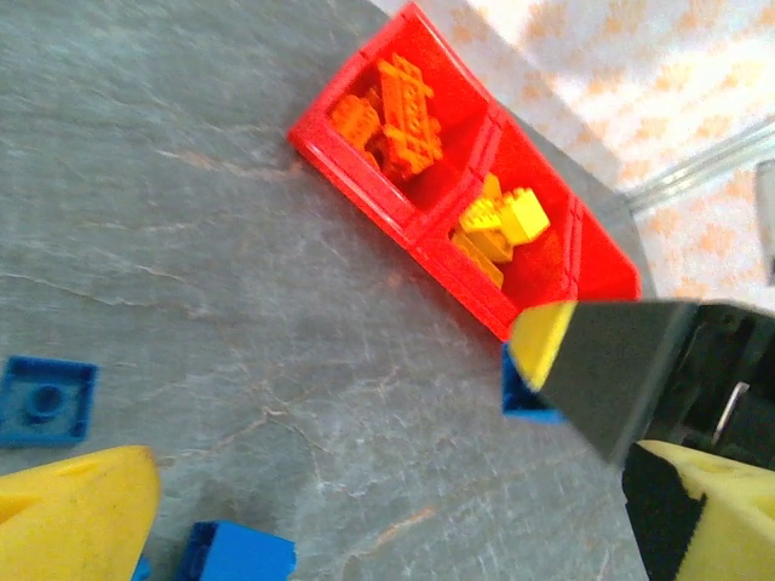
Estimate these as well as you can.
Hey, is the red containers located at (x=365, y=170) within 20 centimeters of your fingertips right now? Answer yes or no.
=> no
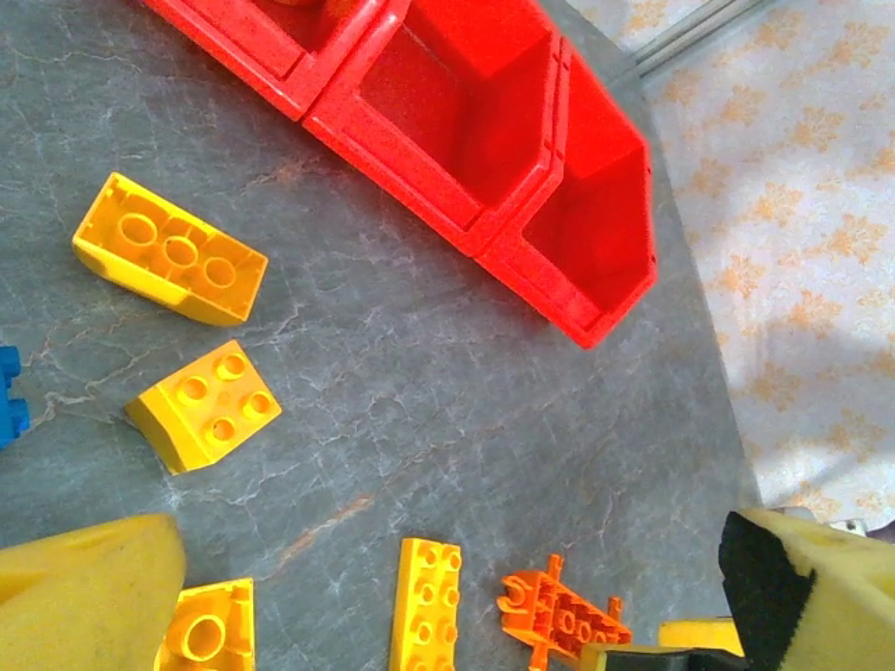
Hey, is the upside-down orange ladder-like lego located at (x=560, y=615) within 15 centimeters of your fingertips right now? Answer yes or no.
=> no
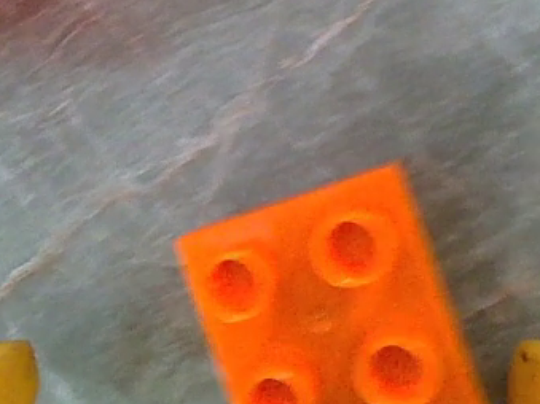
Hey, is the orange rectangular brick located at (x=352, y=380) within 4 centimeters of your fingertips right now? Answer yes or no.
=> yes
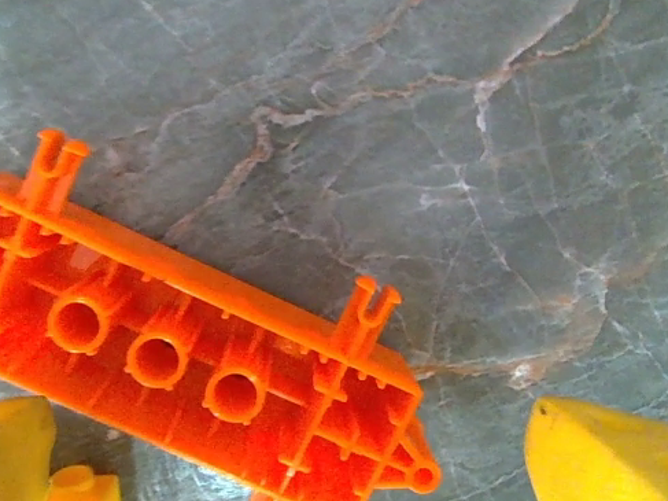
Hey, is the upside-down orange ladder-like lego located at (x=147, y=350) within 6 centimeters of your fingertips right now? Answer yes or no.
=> yes
